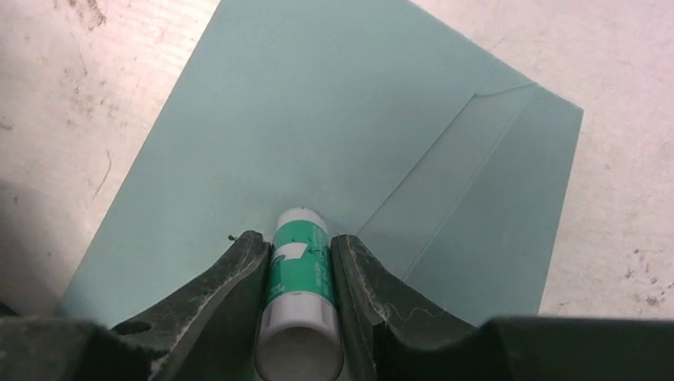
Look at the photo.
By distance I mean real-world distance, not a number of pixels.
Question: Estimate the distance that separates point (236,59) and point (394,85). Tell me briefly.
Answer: Roughly 2.3 inches.

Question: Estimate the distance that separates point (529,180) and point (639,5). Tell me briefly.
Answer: Roughly 2.7 inches.

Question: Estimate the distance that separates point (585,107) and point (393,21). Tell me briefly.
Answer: Roughly 3.0 inches.

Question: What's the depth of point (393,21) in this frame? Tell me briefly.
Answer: Roughly 6.3 inches.

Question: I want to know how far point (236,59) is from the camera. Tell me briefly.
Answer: That's 6.4 inches.

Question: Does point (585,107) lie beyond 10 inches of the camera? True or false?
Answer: false

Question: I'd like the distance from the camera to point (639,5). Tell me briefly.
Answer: The depth is 6.4 inches.

